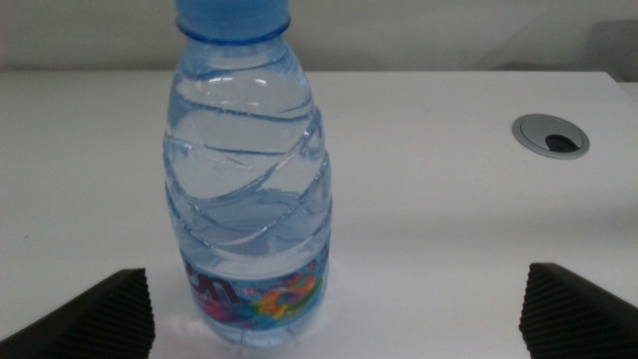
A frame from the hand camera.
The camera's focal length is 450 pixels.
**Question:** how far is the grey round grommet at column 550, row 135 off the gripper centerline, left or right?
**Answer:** 17.6 centimeters to the right.

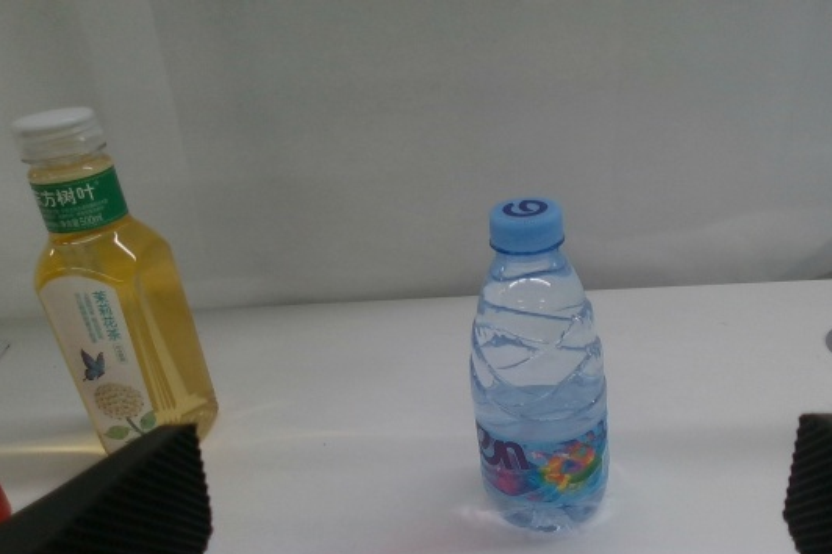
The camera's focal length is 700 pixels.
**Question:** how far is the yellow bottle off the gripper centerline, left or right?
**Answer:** 19.9 centimeters to the left.

